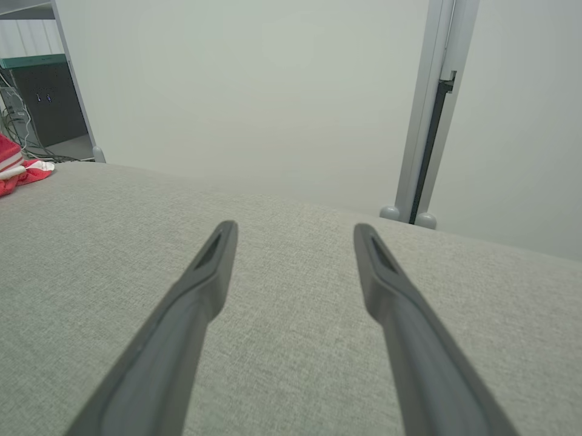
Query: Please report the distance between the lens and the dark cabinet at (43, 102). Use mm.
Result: Approx. 1613 millimeters
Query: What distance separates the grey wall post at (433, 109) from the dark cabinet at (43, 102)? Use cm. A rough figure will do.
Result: Approx. 201 centimeters
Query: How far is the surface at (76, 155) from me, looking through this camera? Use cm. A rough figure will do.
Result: Approx. 156 centimeters
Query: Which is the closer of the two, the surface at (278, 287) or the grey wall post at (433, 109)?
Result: The surface at (278, 287)
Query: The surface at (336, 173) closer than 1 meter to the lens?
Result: Yes
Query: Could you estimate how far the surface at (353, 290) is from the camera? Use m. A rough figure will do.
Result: Approx. 0.22 meters
